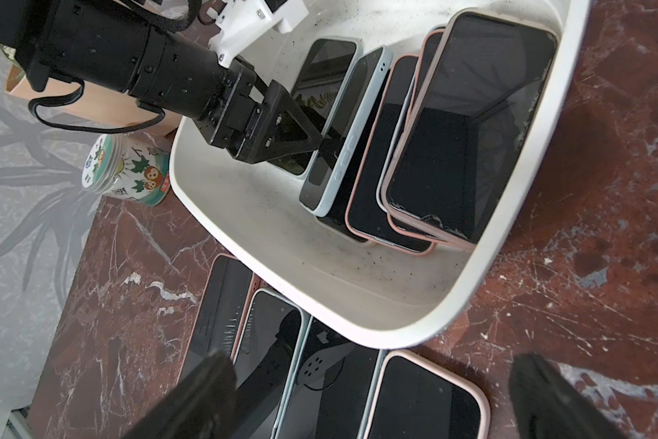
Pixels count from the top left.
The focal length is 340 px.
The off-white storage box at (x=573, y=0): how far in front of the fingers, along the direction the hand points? 5.2 inches
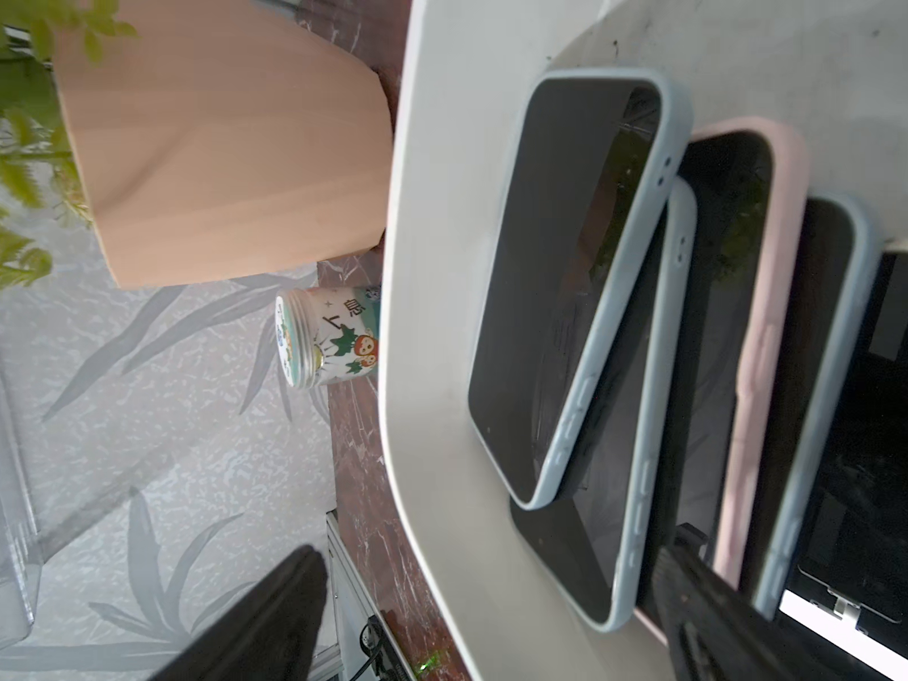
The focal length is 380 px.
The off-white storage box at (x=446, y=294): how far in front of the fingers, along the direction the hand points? 4.1 inches
